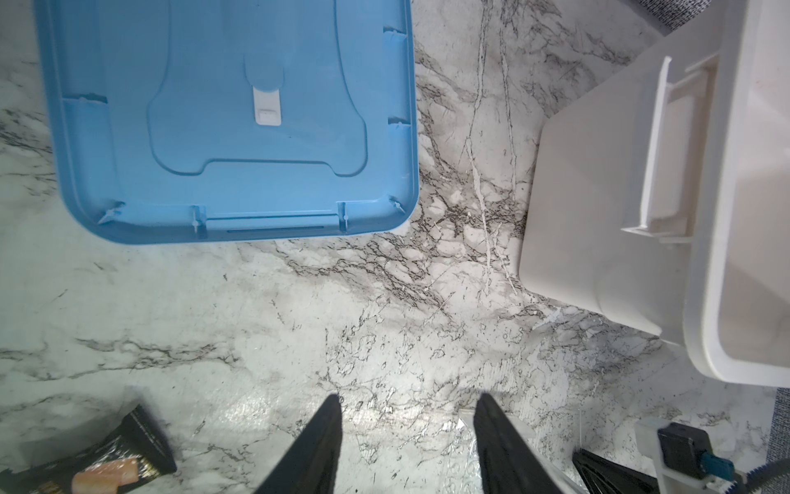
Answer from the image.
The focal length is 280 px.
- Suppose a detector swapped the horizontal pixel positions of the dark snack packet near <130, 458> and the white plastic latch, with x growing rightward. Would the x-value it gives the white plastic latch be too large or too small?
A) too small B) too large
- A)
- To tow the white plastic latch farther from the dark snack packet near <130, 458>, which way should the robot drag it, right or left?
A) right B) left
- A)
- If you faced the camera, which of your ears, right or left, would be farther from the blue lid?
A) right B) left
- B)
